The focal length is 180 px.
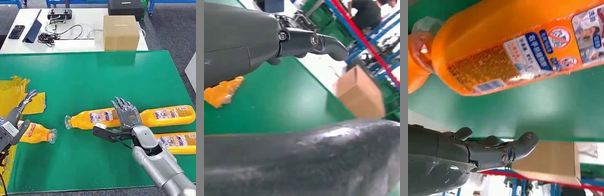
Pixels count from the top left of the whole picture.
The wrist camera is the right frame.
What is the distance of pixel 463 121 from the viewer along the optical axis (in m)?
0.535

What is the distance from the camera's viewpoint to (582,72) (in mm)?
248

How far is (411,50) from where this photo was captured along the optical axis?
181 mm

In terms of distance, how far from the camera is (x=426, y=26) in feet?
0.574

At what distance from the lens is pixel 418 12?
180mm
